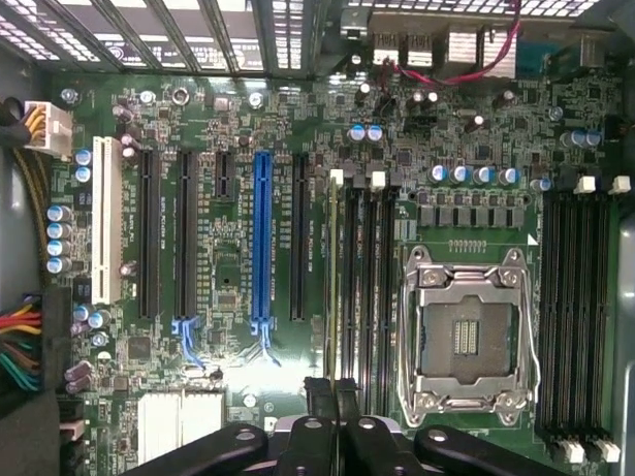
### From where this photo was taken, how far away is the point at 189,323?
Roughly 21 centimeters.

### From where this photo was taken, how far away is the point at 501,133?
Roughly 23 centimeters.

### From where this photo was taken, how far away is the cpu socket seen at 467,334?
Roughly 23 centimeters.

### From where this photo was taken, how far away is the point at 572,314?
Roughly 24 centimeters.

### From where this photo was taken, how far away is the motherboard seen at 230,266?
Roughly 22 centimeters.

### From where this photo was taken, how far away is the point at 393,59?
Roughly 21 centimeters.

